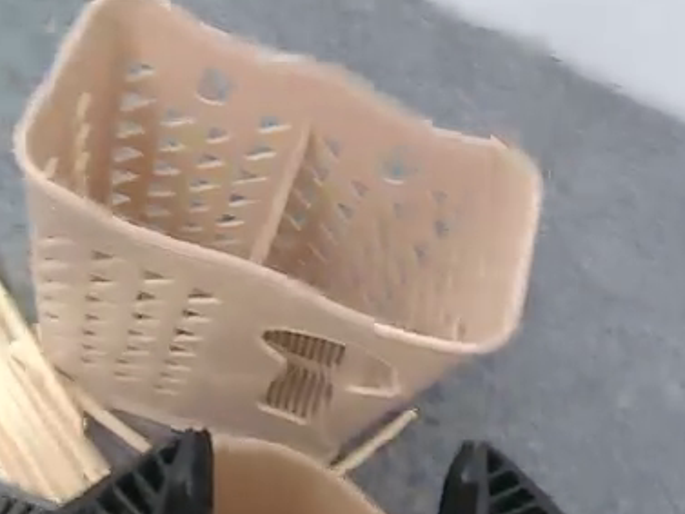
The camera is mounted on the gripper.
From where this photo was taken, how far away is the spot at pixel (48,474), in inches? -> Approx. 12.6 inches
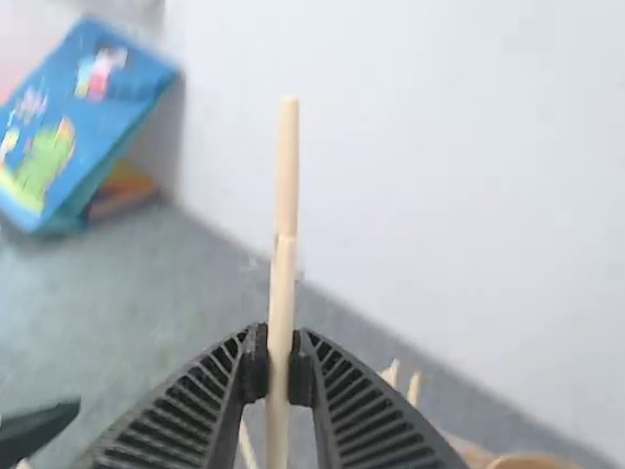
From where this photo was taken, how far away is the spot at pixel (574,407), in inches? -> Approx. 20.2 inches
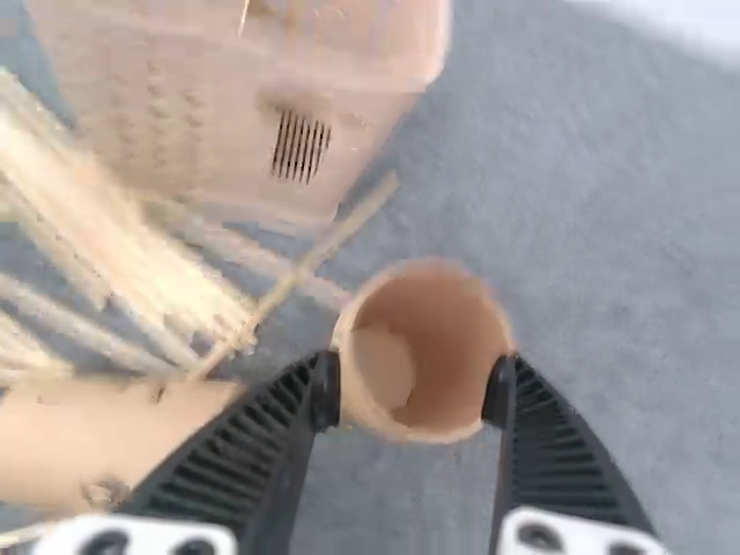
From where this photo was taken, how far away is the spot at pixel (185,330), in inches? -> Approx. 11.2 inches
